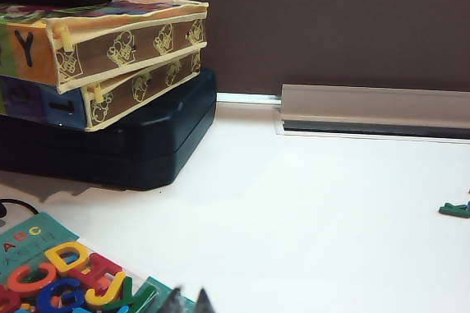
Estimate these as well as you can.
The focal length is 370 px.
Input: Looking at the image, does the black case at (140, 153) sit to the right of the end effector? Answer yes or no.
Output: no
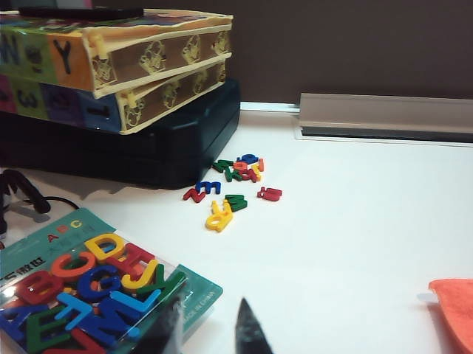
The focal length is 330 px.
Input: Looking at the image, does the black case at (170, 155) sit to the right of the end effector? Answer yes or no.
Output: no
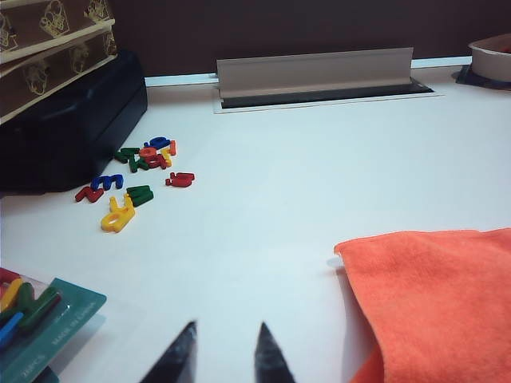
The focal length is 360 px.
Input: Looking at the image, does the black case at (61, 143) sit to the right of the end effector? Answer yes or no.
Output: no
